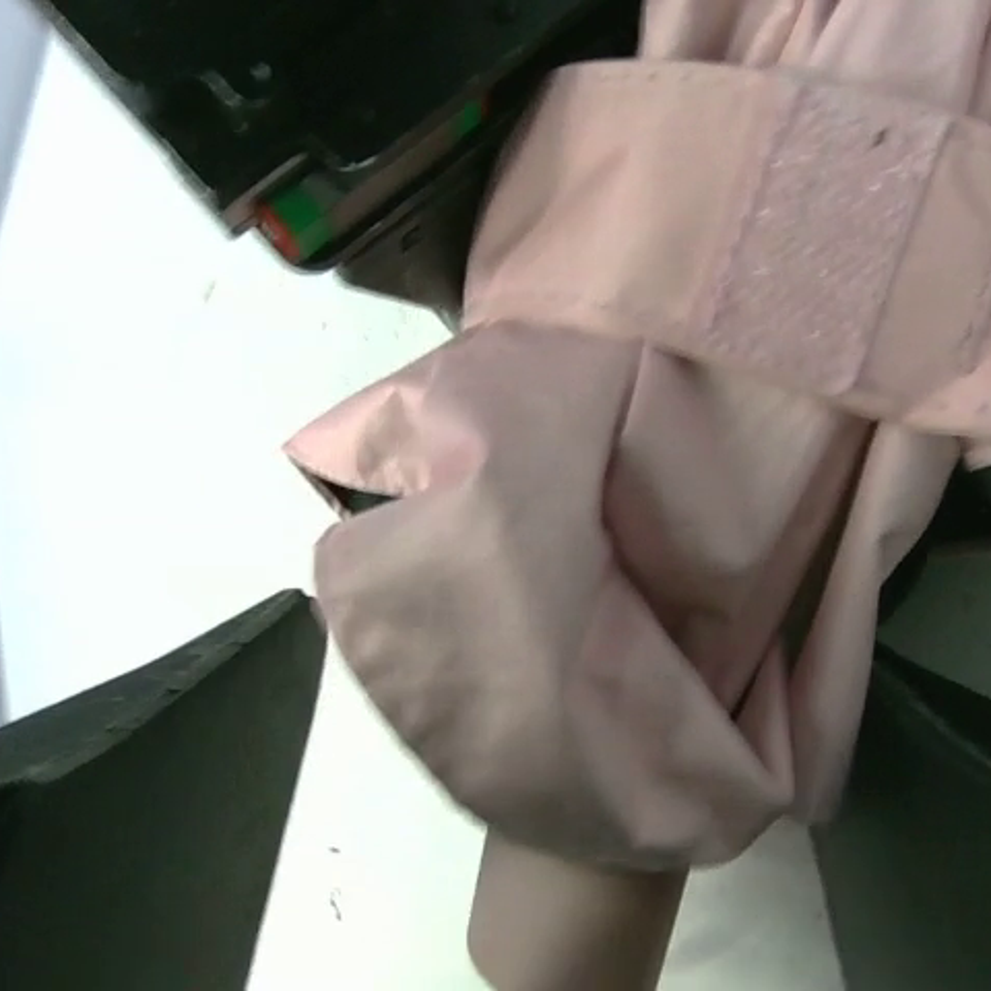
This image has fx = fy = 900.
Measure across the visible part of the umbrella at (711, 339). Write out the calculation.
Physical span ≈ 6.4 cm
Opposite edges: (507, 154), (923, 531)
Apparent span = √((923 - 507)² + (531 - 154)²) = 561 px
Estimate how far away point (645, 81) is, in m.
0.09
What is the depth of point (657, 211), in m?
0.09
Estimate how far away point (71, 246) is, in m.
0.52
